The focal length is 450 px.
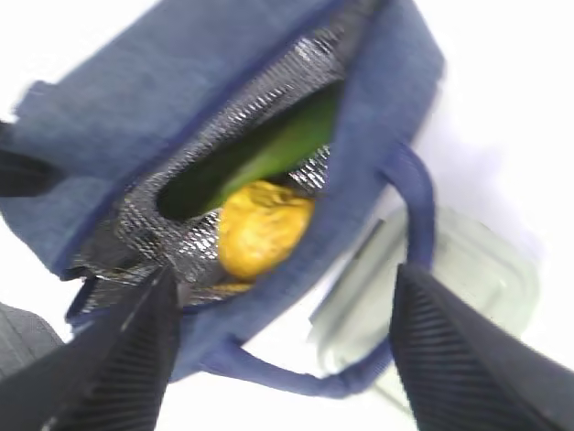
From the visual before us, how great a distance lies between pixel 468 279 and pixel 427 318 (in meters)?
0.197

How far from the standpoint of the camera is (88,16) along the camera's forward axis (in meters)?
0.419

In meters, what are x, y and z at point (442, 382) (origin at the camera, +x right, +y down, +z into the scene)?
(0.030, 0.032, 0.090)

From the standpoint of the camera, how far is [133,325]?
0.089 m

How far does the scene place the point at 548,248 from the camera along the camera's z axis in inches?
12.60

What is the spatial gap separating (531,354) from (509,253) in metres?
0.222

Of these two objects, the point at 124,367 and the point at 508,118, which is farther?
the point at 508,118

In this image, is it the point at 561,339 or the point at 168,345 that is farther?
the point at 561,339

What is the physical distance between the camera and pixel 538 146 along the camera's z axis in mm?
330

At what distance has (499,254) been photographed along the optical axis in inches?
10.83

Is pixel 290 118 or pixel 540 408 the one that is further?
pixel 290 118

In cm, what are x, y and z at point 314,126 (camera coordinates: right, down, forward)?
(1.8, -5.7, 28.7)

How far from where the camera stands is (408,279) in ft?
0.352

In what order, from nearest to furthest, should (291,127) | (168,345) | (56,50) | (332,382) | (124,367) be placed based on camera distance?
1. (124,367)
2. (168,345)
3. (332,382)
4. (291,127)
5. (56,50)

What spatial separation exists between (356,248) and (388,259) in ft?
0.077

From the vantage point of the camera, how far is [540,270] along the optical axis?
320mm

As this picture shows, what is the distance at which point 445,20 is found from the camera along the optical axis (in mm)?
355

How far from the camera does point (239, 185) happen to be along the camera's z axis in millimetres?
291

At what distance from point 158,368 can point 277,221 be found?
16.5 cm

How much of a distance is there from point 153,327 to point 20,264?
0.366 metres

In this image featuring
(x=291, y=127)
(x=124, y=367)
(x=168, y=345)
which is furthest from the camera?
(x=291, y=127)

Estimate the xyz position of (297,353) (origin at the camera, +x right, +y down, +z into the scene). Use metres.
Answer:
(0.008, 0.105, 0.346)
